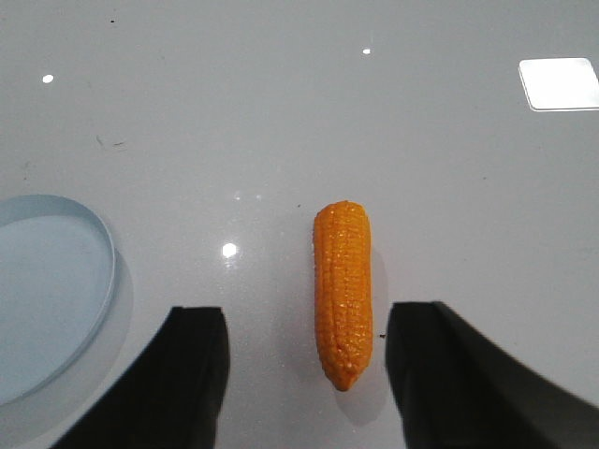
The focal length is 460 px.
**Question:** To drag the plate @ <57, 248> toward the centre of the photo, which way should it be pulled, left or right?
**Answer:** Right.

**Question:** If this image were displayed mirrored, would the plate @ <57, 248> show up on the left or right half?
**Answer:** Right.

